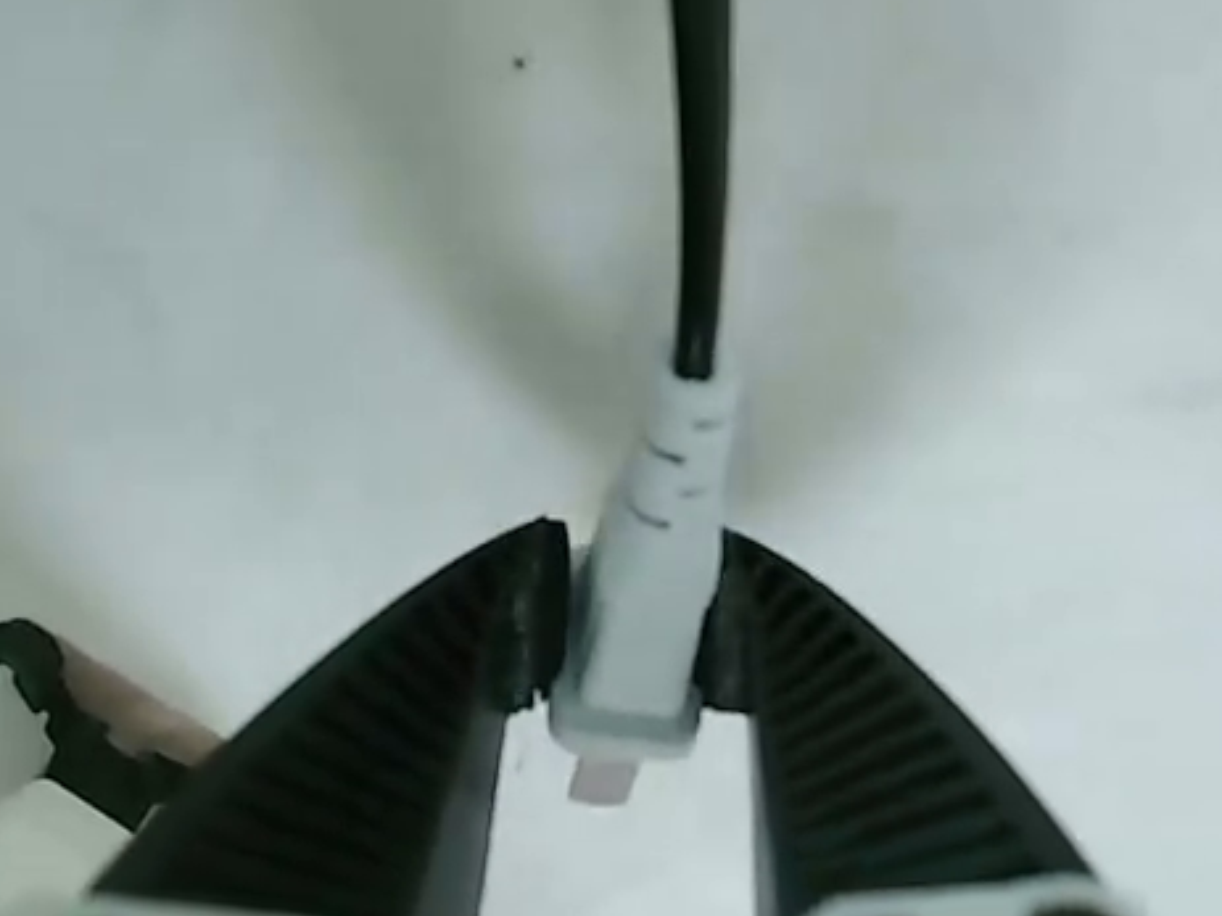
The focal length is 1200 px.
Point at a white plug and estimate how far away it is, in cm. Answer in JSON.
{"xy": [621, 706], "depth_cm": 12.3}
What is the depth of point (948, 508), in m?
0.120
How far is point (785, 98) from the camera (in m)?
0.097
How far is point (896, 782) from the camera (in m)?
0.092
